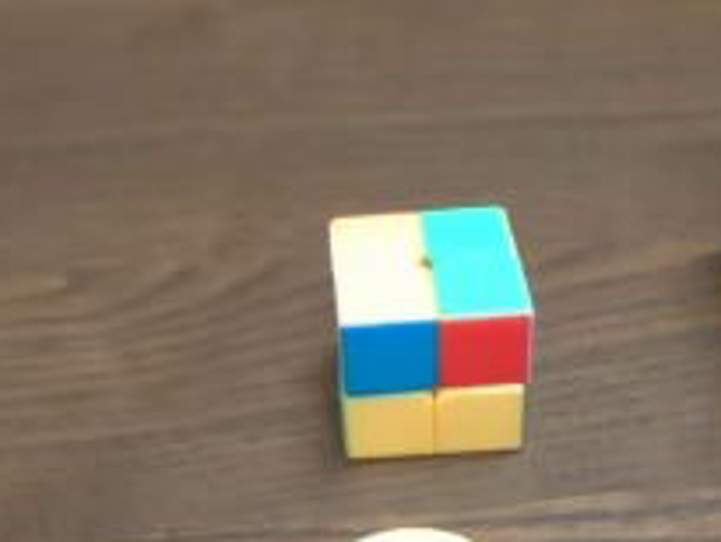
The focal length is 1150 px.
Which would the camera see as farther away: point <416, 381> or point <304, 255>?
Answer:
point <304, 255>
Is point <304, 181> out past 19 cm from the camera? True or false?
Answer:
true
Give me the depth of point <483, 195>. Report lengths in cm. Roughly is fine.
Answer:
42 cm
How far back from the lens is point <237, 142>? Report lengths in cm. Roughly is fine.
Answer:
46 cm
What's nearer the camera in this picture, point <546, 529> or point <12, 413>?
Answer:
point <546, 529>
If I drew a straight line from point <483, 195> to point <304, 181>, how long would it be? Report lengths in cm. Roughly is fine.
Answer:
7 cm
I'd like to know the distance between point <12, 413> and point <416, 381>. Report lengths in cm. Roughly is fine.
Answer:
12 cm
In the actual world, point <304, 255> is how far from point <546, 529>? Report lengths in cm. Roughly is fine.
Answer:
15 cm
